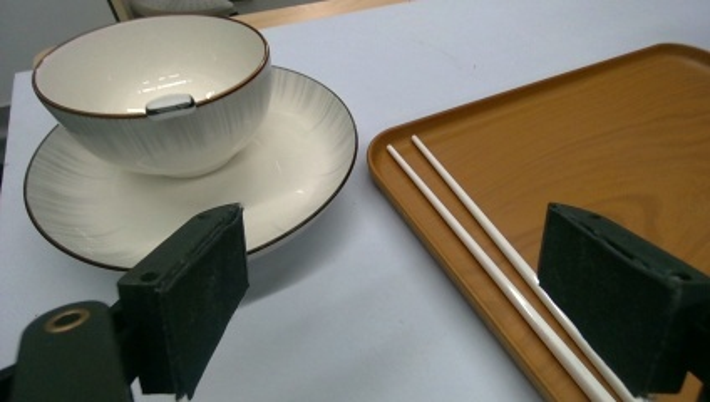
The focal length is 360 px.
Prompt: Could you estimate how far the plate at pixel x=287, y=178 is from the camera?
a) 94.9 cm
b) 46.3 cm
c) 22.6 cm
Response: c) 22.6 cm

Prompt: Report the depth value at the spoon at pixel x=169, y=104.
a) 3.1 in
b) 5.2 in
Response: b) 5.2 in

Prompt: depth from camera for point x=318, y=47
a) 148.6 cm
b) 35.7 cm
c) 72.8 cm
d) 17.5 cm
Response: b) 35.7 cm

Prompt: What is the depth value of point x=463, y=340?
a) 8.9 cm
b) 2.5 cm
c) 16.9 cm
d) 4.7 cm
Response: c) 16.9 cm

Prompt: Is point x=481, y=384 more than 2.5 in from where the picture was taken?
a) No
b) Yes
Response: b) Yes

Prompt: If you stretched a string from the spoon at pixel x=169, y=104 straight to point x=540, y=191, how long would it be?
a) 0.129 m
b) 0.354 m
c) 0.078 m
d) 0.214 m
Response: d) 0.214 m

